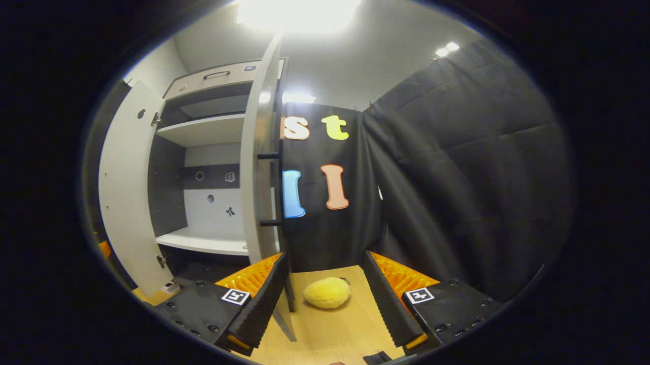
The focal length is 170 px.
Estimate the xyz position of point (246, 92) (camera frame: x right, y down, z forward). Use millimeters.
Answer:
(-327, -435, 502)

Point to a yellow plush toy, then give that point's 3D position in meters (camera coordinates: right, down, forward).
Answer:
(326,292), at (0.003, 0.446, 0.481)

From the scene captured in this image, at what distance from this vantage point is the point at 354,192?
1.049 meters

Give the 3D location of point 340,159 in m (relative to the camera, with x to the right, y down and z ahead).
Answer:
(0.099, -0.197, 1.059)

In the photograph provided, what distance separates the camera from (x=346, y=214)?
100.6 cm

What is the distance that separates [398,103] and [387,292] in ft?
3.858

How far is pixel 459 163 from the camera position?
0.547 metres

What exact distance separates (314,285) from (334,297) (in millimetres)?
120

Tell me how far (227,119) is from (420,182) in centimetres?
93.7

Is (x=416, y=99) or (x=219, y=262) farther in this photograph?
(x=416, y=99)

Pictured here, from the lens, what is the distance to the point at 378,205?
3.426 ft

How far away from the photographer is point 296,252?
89.7cm

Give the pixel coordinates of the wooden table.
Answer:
(350, 329)

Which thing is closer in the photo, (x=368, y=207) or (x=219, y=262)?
(x=219, y=262)

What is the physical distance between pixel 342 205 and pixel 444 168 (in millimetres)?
637

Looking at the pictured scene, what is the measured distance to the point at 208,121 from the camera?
0.421m

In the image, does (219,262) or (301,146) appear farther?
(301,146)

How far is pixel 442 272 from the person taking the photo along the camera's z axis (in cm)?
53.5

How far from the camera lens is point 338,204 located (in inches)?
38.78
